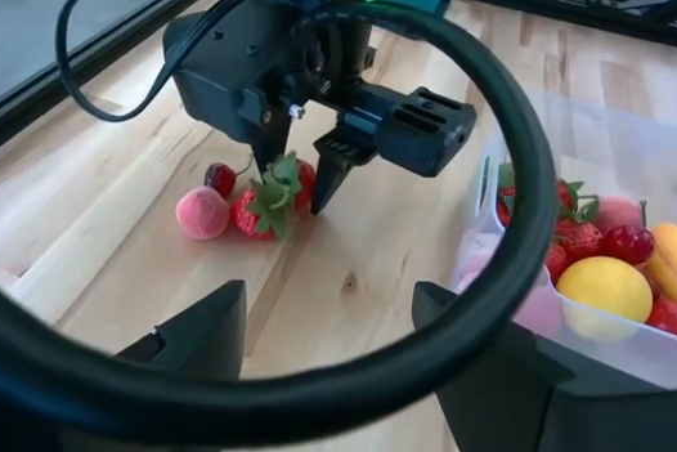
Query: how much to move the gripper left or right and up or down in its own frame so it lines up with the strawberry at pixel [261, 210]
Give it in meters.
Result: 0.030 m left; 0.025 m down.
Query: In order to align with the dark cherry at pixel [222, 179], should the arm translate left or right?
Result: Left.
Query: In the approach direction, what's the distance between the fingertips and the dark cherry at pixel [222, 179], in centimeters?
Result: 17.8 cm.
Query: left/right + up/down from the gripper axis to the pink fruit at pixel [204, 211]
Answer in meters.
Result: 0.065 m left; 0.024 m down.
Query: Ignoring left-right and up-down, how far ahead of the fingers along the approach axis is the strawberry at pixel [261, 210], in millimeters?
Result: 151 mm.
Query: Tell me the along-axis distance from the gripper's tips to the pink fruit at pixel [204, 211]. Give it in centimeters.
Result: 14.7 cm.
